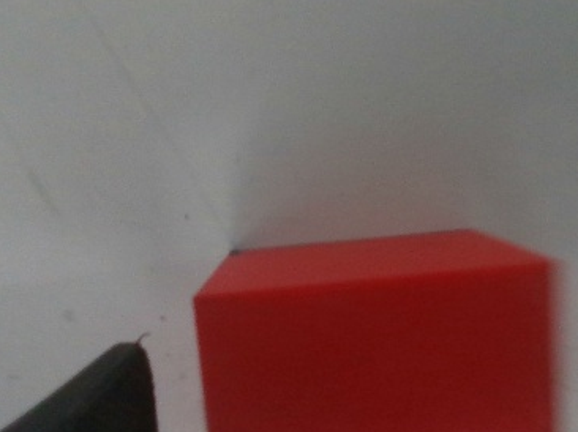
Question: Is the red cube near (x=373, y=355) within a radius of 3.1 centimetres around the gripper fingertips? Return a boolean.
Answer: true

